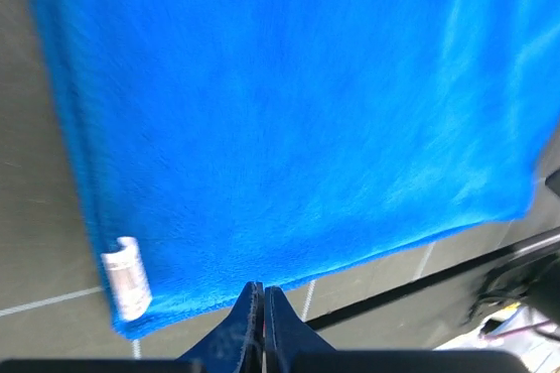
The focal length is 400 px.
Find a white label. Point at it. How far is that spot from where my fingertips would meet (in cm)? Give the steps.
Where the fingertips would meet: pixel (263, 292), depth ≈ 14.9 cm
White label: pixel (125, 278), depth ≈ 15.0 cm
Forward = object depth - fingertip depth = 15.0 - 14.9 = 0.1 cm
Right of the fingertips ≈ -5.2 cm
Down from the fingertips ≈ -0.5 cm
Total distance = sqrt(forward^2 + right^2 + down^2) = sqrt(0.1^2 + (-5.2)^2 + (-0.5)^2) = 5.2 cm
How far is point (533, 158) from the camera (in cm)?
26.7
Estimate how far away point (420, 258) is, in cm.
29.2
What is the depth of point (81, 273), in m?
0.152
